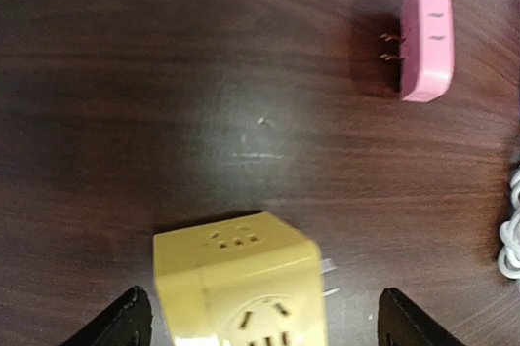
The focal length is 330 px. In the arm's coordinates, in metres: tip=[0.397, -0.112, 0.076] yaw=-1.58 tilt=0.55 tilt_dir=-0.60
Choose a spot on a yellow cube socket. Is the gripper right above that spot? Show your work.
Yellow cube socket: at (238, 282)
Going straight down, the gripper lands at: (254, 295)
Gap right in the image ≈ -0.005 m
Gap up in the image ≈ 0.006 m
Image right, in the arm's axes = (cos(yaw), sin(yaw)) = (cos(-1.58), sin(-1.58)) = (-0.009, -1.000)
Image up, in the arm's axes = (-sin(yaw), cos(yaw)) = (1.000, -0.009)
Move = gap right * image right + gap up * image up = -0.005 * (-0.009, -1.000) + 0.006 * (1.000, -0.009) = (0.006, 0.005) m
New position = tip + move = (0.397, -0.112) + (0.006, 0.005) = (0.403, -0.107) m
Distance to move = sqrt(0.006^2 + 0.005^2) = 0.008 m
Lined up (within 0.02 m)? 0.008 < 0.02, so yes
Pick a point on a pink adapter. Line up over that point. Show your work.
Pink adapter: at (426, 46)
Going straight down, the gripper lands at: (254, 295)
Gap right in the image ≈ 0.091 m
Gap up in the image ≈ 0.101 m
Image right, in the arm's axes = (cos(yaw), sin(yaw)) = (cos(-1.58), sin(-1.58)) = (-0.009, -1.000)
Image up, in the arm's axes = (-sin(yaw), cos(yaw)) = (1.000, -0.009)
Move = gap right * image right + gap up * image up = 0.091 * (-0.009, -1.000) + 0.101 * (1.000, -0.009) = (0.100, -0.092) m
New position = tip + move = (0.397, -0.112) + (0.100, -0.092) = (0.497, -0.204) m
Distance to move = sqrt(0.100^2 + (-0.092)^2) = 0.136 m
Lined up to begin with (within 0.02 m)? 0.136 >= 0.02, so no
